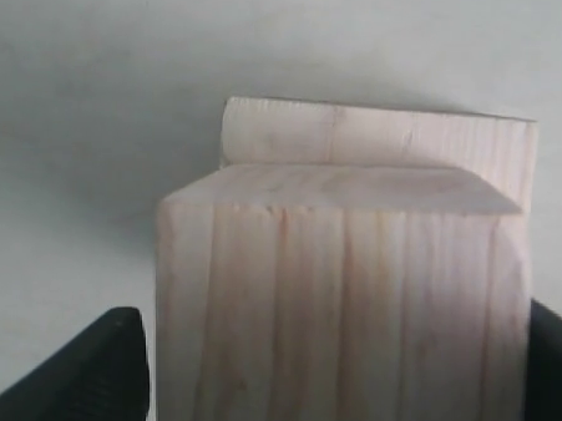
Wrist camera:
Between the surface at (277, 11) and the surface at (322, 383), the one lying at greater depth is the surface at (277, 11).
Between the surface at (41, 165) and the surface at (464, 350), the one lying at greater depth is the surface at (41, 165).
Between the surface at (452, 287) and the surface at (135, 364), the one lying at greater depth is the surface at (135, 364).
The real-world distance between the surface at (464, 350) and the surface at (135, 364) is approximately 5.8 cm.
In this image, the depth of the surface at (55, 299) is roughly 26.6 cm.
